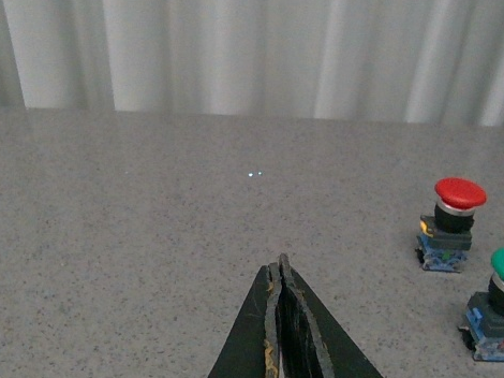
Would a 7.1 cm gap between the fingers be wide enough for the red-capped button? Answer in JSON.
Answer: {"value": true}
Horizontal centring check: should the red-capped button move left or right, with the camera held still? Answer in JSON.
Answer: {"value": "left"}
